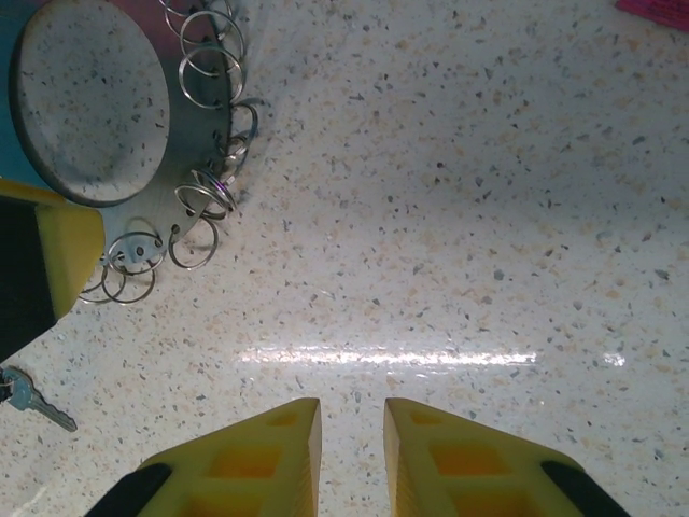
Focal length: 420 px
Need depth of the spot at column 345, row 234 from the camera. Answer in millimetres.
About 163 mm.
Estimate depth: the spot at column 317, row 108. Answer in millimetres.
About 155 mm.
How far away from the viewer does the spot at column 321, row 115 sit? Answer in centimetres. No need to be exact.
About 16 cm.
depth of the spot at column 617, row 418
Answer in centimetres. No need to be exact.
About 15 cm.
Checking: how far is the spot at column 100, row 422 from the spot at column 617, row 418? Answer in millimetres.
About 246 mm.
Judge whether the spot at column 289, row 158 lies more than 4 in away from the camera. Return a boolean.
True
